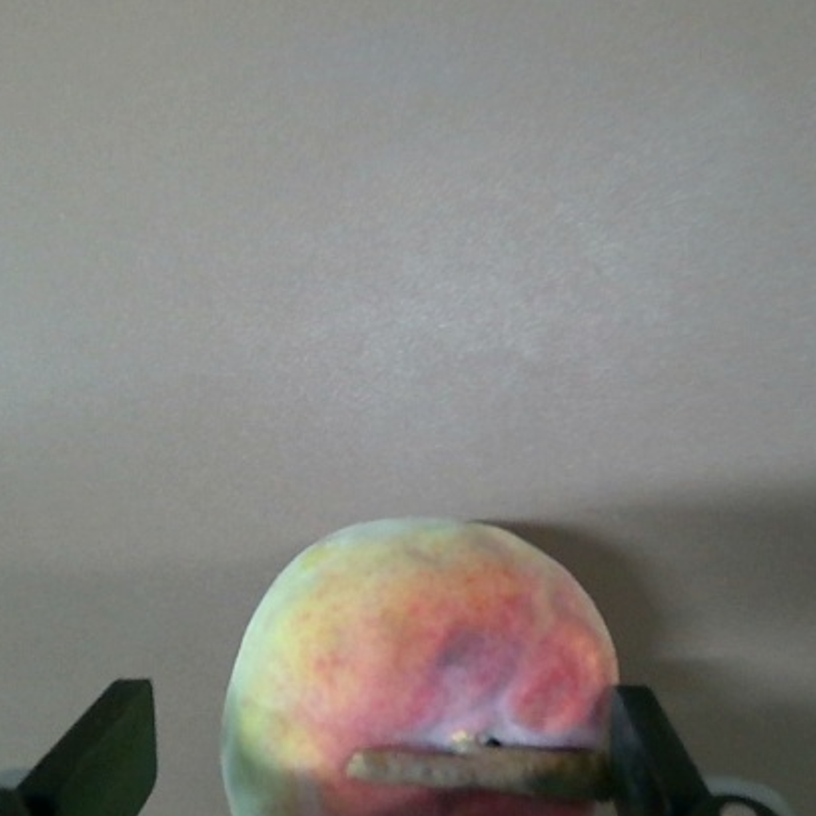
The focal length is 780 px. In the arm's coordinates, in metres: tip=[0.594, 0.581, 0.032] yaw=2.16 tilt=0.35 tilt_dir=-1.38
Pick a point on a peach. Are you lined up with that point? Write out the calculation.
Peach: at (420, 690)
Spot straight below the gripper: (389, 702)
Gap right in the picture ≈ 0.017 m
Gap up in the picture ≈ 0.013 m
Picture right, in the arm's axes = (cos(yaw), sin(yaw)) = (cos(2.16), sin(2.16)) = (-0.556, 0.831)
Picture up, in the arm's axes = (-sin(yaw), cos(yaw)) = (-0.831, -0.556)
Move = gap right × picture right + gap up × picture up = 0.017 × (-0.556, 0.831) + 0.013 × (-0.831, -0.556) = (-0.020, 0.007) m
Goal = tip + move = (0.594, 0.581) + (-0.020, 0.007) = (0.574, 0.588) m
Distance to move = √((-0.020)² + 0.007²) = 0.021 m
Lined up (within 0.02 m)? 0.021 ≥ 0.02, so no
